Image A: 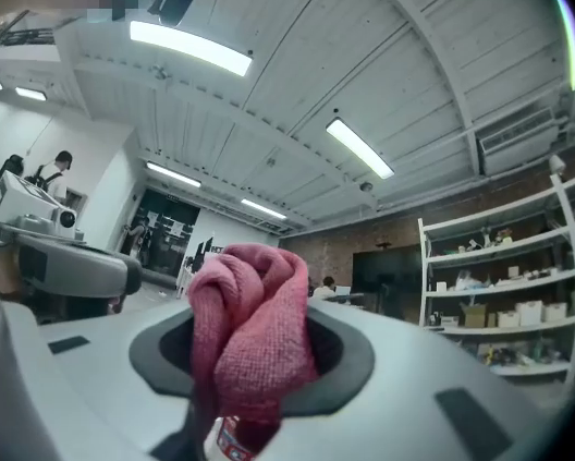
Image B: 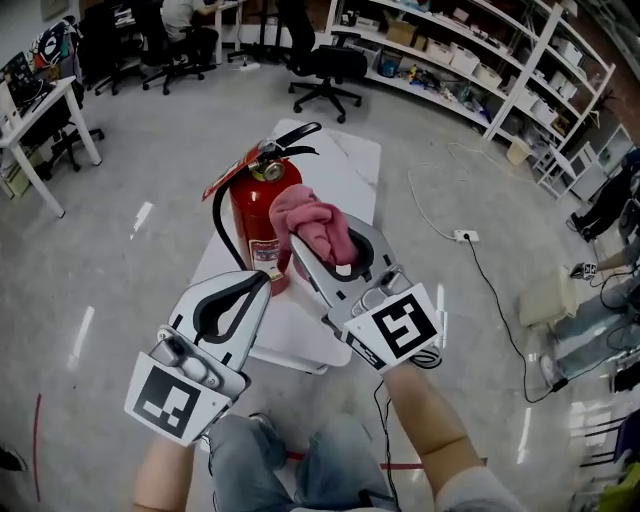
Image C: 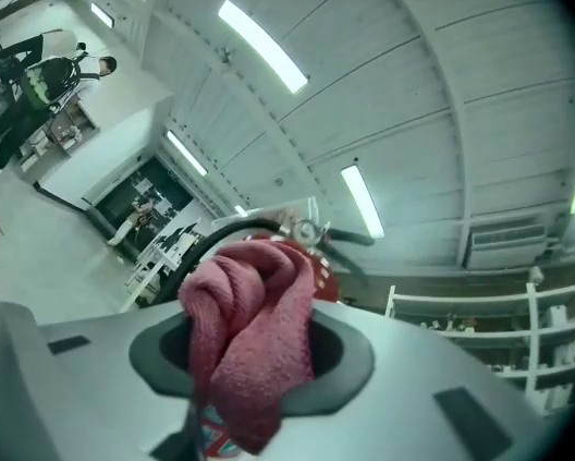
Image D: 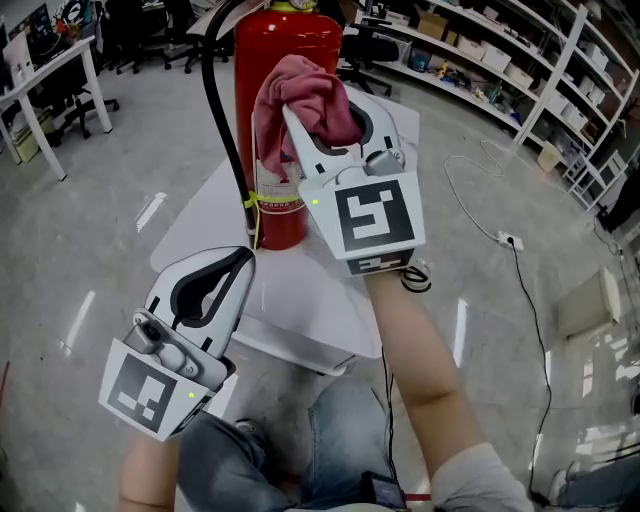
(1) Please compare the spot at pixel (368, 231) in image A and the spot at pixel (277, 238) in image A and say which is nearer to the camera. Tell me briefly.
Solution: It looks like the spot at pixel (368, 231) in image A is nearer.
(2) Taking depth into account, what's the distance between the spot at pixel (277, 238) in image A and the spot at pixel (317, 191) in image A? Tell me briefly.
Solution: ~2.74 metres
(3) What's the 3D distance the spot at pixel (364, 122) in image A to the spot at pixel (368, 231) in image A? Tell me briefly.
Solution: It comes to 2.45 metres.
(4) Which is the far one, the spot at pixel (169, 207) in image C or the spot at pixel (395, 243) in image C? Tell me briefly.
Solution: My answer is the spot at pixel (169, 207) in image C.
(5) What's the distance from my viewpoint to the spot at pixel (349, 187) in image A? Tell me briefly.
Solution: Depth: 3.12 metres.
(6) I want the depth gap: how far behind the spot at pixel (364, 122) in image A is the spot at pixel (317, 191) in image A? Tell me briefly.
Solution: Close to 1.83 metres.
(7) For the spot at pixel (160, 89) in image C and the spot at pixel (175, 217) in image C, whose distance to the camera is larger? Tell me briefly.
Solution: My answer is the spot at pixel (175, 217) in image C.
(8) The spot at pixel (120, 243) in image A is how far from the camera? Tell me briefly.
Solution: The depth is 3.45 metres.
